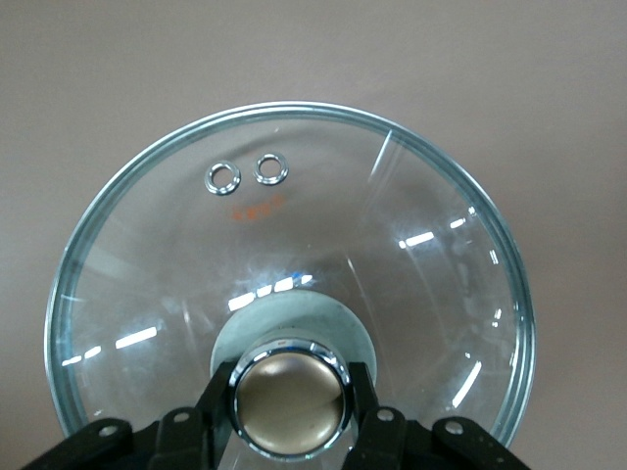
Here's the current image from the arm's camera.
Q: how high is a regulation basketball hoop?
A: The rim is 10 feet, about 3.05 m, above the floor.
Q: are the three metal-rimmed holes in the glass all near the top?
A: there are only two, near the top
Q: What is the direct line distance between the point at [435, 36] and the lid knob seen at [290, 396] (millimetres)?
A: 220 mm
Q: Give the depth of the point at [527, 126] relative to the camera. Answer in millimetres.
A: 240 mm
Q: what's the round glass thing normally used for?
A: covering a pot or pan
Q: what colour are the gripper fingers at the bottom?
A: black
